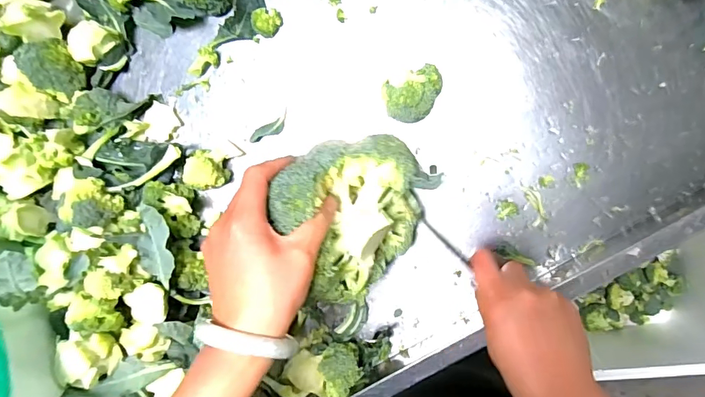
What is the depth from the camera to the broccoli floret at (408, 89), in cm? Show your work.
Opposite edges: (381, 90), (441, 90)
True size across the line of sight ≈ 6.0 cm
Apparent size = 441 - 381 = 60 px
Focal length ≈ 430 px
Distance from the camera = focal length * true size / apparent size = 430 * 6.0 / 60 = 43.0 cm
